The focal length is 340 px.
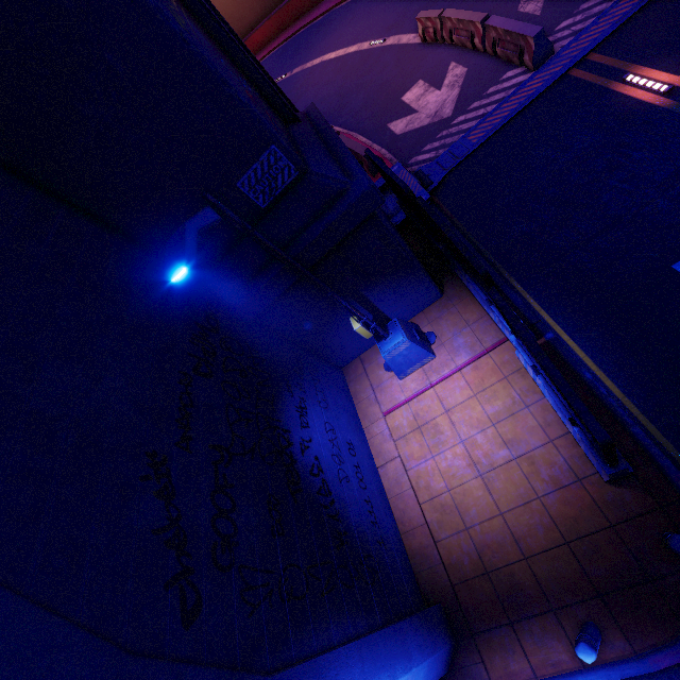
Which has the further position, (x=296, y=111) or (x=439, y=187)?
(x=439, y=187)

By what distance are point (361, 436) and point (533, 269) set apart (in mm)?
5483

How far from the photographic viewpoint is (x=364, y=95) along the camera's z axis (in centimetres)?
1548

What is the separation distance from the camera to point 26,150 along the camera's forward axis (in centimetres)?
459

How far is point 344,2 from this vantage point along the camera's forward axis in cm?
2183

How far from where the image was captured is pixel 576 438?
555 centimetres

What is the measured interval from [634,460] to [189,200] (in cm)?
821

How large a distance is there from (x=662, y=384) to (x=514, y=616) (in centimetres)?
445

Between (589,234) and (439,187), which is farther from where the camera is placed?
(439,187)

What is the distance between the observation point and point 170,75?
4434mm

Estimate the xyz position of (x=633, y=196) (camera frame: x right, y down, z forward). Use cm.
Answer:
(598, -293, 692)

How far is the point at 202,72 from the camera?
4496mm

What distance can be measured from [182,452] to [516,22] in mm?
13827

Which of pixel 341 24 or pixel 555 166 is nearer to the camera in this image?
pixel 555 166

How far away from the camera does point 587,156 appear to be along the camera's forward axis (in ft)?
25.8

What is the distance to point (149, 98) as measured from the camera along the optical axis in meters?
4.54

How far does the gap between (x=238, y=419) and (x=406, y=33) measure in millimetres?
18653

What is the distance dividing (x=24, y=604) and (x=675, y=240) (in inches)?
386

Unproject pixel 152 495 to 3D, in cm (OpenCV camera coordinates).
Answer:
(-201, 167, 365)

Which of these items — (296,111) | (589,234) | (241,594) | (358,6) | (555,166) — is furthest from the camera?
(358,6)

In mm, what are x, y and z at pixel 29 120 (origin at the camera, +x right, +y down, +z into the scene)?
(-4003, -2826, 4379)

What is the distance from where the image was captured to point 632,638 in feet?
15.1

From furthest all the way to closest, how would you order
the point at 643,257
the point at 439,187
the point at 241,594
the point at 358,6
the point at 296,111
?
the point at 358,6 > the point at 439,187 > the point at 296,111 > the point at 643,257 > the point at 241,594
